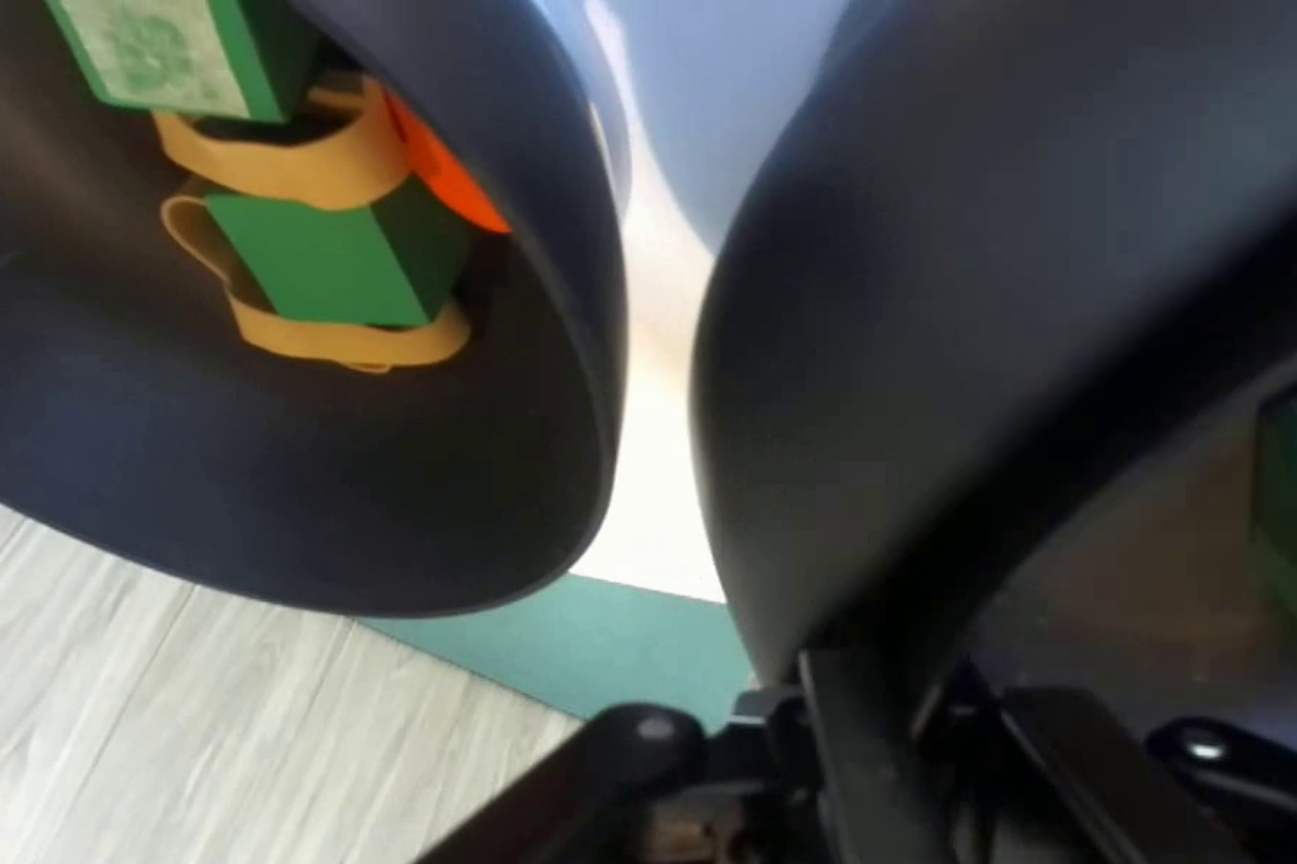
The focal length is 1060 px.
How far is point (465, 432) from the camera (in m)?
0.219
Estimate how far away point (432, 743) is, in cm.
134.3
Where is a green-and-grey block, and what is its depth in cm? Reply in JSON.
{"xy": [181, 55], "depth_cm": 16.8}
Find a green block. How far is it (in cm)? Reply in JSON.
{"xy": [361, 264], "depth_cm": 20.0}
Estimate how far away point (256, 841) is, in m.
1.191
